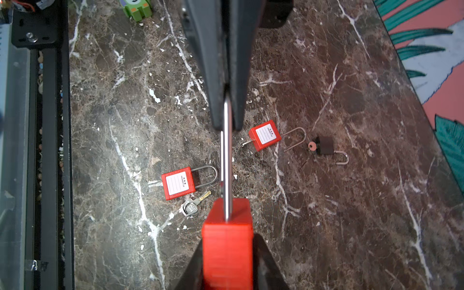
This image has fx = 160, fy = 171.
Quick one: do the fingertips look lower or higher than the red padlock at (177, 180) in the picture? The fingertips are lower in the picture.
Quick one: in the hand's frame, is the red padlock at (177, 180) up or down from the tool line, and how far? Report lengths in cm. It's 6.9 cm down in the gripper's frame.
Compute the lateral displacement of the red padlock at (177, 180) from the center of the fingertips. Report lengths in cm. Approximately 7.9 cm to the left.
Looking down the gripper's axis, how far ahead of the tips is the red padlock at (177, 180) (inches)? Approximately 5.8 in.
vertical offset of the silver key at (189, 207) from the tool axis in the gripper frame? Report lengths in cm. It's 11.2 cm down.
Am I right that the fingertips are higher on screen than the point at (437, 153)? No.
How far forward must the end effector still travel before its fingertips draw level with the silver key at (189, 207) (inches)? Close to 5.3 in.
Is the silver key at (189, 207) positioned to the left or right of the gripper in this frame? Hmm, left.
